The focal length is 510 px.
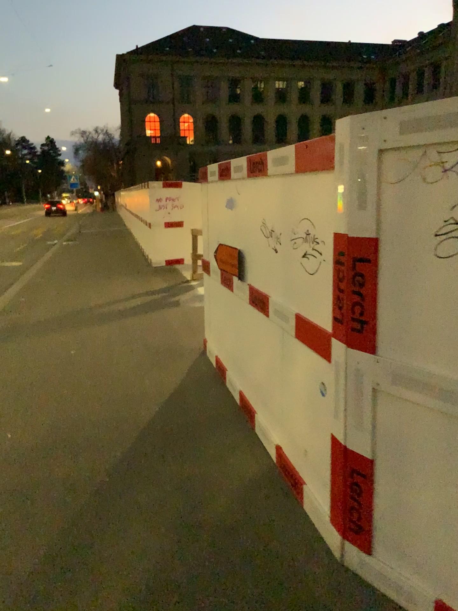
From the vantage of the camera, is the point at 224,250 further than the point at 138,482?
Yes

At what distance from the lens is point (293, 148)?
269cm

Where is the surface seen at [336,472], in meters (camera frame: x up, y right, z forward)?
(-0.85, 0.53, 2.49)

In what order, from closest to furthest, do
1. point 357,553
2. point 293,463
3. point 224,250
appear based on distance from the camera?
1. point 357,553
2. point 293,463
3. point 224,250

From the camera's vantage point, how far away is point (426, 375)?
6.58ft

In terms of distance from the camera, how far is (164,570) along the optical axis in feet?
8.30

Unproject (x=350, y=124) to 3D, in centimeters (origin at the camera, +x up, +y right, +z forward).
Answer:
(72, 51, 212)

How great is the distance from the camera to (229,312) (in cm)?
460

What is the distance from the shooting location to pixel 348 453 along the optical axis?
7.90 ft

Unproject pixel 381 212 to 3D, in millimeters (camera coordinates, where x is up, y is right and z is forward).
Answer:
(353, 628, 2088)

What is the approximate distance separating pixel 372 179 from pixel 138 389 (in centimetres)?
336

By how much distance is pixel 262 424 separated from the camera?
3793 millimetres

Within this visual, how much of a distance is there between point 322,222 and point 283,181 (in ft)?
1.98

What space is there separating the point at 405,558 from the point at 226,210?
302cm

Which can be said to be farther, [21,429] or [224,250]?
[224,250]

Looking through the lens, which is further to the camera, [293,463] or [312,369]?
[293,463]

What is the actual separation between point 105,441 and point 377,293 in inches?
99.9

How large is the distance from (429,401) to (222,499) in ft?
5.25

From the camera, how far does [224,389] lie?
4762 mm

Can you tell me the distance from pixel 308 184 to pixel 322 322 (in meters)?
0.73

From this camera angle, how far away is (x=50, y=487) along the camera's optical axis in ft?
10.8

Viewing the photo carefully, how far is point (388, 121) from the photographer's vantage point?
197cm

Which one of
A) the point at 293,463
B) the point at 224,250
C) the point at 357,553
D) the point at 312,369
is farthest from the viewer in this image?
the point at 224,250
